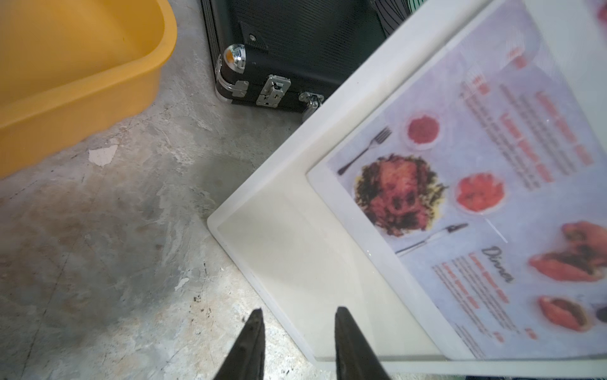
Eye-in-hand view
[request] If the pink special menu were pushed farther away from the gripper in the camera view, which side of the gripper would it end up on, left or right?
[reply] right
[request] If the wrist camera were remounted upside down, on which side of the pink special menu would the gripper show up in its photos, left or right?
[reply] right
